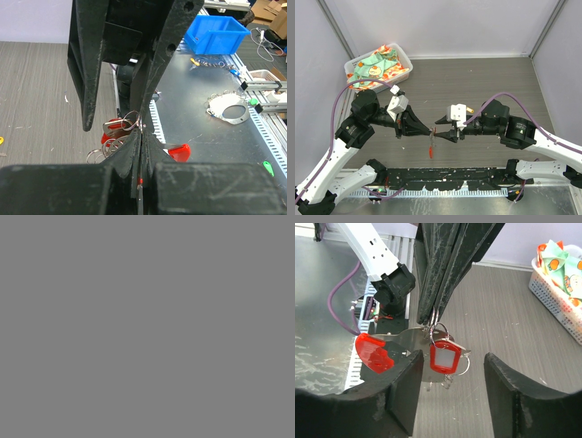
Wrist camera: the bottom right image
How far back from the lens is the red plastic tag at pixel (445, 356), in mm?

151

